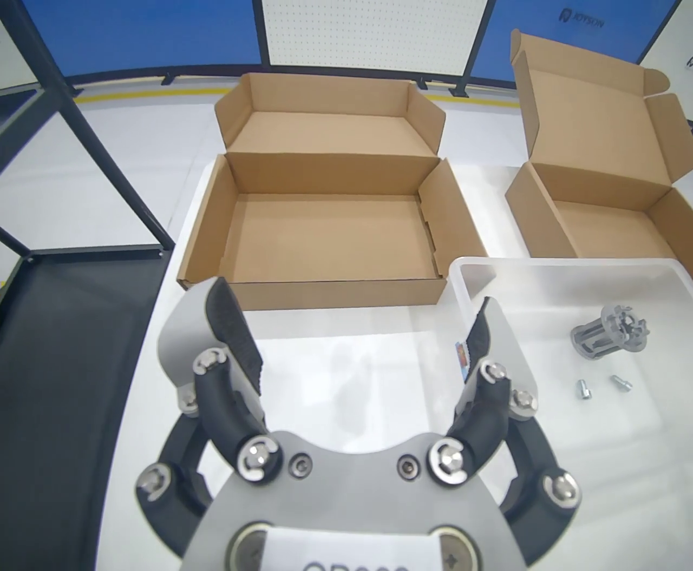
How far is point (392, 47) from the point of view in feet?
5.093

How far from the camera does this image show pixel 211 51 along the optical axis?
152.2 centimetres

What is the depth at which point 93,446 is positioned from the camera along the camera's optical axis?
1.209 feet

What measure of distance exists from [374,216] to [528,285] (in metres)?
0.223

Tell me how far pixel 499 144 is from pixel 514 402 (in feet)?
6.200

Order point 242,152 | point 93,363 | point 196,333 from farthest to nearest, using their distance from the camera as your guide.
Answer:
point 93,363 → point 242,152 → point 196,333

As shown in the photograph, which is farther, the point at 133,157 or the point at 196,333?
the point at 133,157

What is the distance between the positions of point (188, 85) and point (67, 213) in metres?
1.183

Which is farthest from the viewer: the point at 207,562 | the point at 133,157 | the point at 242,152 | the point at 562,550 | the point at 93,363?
the point at 133,157

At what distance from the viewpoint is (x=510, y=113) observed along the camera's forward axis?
5.586ft

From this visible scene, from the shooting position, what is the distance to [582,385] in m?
0.280

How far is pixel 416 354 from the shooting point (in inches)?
11.48

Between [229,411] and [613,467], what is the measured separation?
38.9 centimetres

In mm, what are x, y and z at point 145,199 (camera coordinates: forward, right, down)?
(1105, -876, -391)

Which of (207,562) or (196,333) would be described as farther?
(196,333)

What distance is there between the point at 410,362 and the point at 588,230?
0.402m

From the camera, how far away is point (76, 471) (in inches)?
13.67

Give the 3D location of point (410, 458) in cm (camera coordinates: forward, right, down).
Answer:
(6.3, 1.7, 4.3)

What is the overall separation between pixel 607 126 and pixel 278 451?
0.685 m

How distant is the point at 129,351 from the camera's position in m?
0.452

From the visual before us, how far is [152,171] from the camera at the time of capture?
1.196m

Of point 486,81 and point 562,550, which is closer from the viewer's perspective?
point 562,550

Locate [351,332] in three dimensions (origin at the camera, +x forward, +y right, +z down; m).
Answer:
(0.301, 0.009, 0.052)
